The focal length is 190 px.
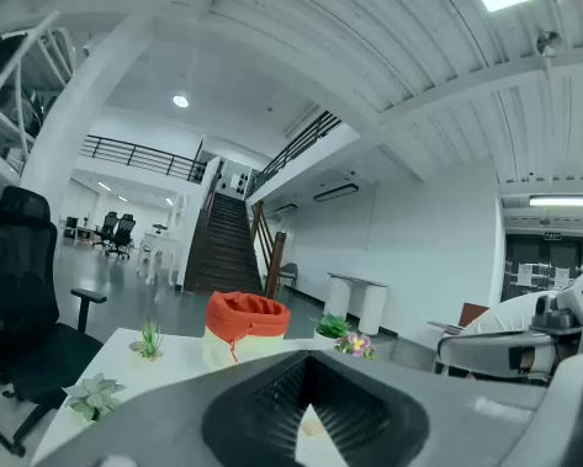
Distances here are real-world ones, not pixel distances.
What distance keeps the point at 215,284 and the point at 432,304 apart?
3.180 metres

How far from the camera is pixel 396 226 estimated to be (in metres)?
2.586

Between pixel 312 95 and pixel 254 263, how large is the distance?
10.172 ft

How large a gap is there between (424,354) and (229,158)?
7.201m

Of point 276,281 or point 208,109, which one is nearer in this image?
point 276,281

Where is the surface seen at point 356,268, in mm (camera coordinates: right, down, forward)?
(1110, 576, 2999)

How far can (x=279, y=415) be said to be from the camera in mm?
63

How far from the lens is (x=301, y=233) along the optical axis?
15.307ft

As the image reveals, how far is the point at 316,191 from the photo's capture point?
4.102m

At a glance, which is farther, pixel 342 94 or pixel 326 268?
pixel 326 268

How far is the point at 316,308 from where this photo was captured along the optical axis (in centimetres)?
320.8

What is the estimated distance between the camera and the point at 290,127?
17.006ft

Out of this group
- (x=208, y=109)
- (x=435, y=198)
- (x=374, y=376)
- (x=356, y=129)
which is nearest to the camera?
(x=374, y=376)

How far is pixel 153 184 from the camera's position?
4.654 metres

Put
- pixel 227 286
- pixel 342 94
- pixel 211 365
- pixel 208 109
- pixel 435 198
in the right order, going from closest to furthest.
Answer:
1. pixel 211 365
2. pixel 342 94
3. pixel 435 198
4. pixel 227 286
5. pixel 208 109

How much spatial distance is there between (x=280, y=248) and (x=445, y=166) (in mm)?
2852

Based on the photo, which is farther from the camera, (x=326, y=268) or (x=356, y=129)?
(x=326, y=268)

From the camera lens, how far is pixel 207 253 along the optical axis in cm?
337.0

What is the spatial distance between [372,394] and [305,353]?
56 mm

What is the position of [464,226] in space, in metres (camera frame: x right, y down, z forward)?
(2.086, -0.157, 1.755)

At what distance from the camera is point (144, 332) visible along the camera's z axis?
0.293 meters

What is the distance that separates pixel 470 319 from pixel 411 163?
2.025 meters

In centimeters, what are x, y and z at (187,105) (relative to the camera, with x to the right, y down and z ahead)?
(-298.7, -375.1, 461.6)
